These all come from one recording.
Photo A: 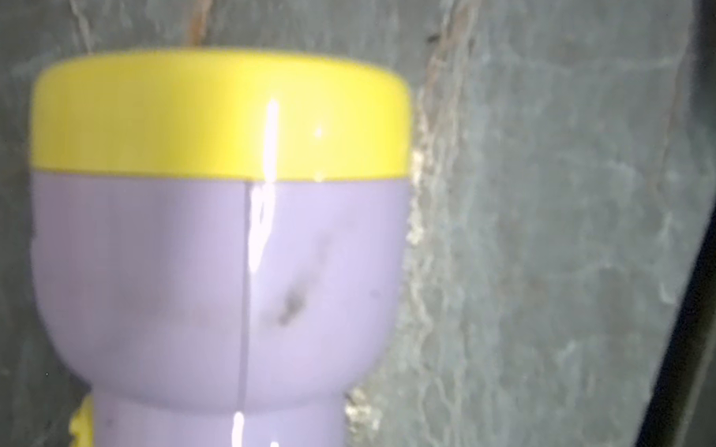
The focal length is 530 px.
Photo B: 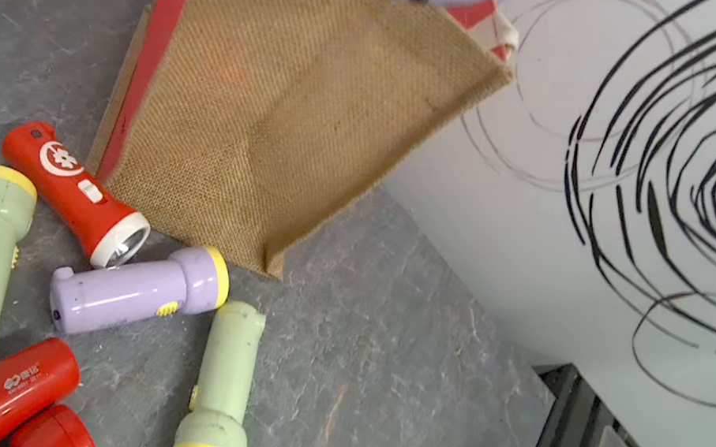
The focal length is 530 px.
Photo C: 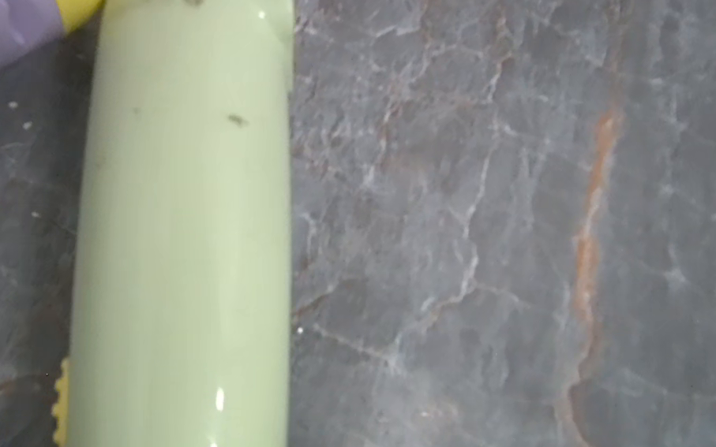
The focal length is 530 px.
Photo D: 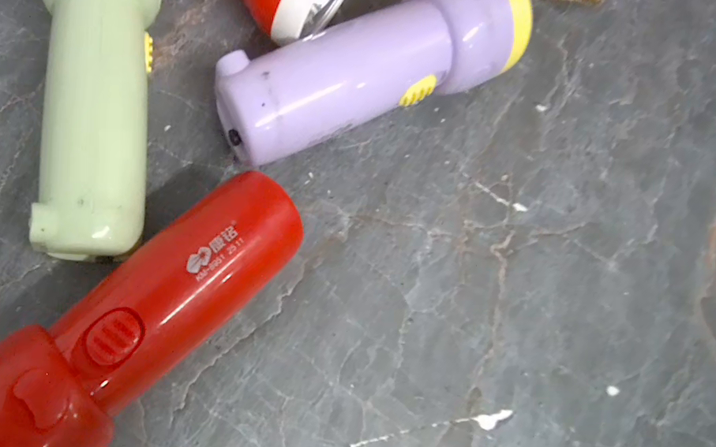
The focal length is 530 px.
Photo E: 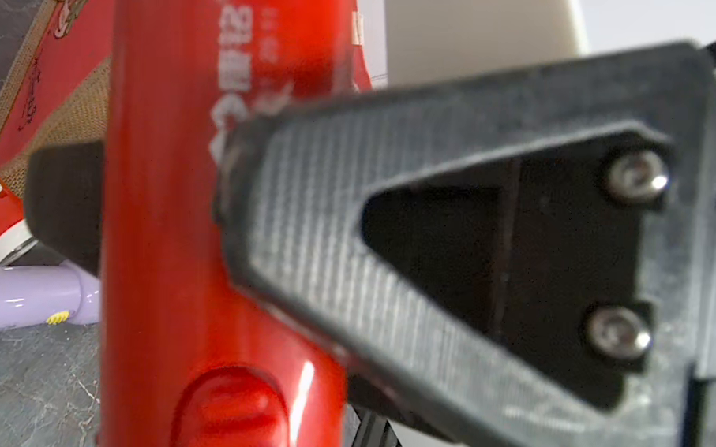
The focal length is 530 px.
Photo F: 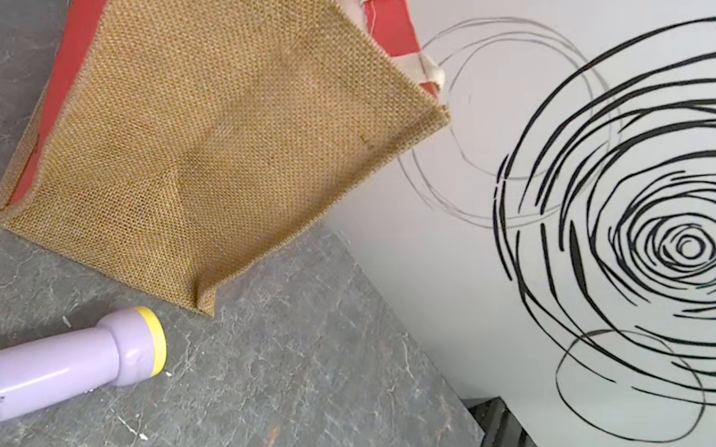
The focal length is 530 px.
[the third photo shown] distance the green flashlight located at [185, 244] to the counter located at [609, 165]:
12cm.
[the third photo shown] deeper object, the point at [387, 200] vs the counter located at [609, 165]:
The counter located at [609, 165].
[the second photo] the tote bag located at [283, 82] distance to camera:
35cm.
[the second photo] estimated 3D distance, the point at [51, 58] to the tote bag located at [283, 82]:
23cm.
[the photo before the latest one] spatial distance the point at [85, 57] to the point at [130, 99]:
29cm.
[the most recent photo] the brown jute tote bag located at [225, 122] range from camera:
32cm.
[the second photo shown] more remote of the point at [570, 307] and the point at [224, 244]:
The point at [570, 307].
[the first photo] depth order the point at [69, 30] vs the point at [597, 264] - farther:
The point at [597, 264].
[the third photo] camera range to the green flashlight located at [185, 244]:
7cm.
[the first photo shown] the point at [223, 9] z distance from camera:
9cm.
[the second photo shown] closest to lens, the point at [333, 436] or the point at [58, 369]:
The point at [58, 369].
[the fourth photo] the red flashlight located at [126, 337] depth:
14cm.
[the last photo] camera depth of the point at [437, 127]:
30cm.
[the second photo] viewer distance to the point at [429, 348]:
55cm.
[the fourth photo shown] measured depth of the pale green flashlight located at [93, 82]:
16cm.
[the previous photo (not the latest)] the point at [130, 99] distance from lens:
6cm.
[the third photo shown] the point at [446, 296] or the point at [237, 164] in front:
The point at [237, 164].
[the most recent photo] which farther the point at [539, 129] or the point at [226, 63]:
The point at [539, 129].
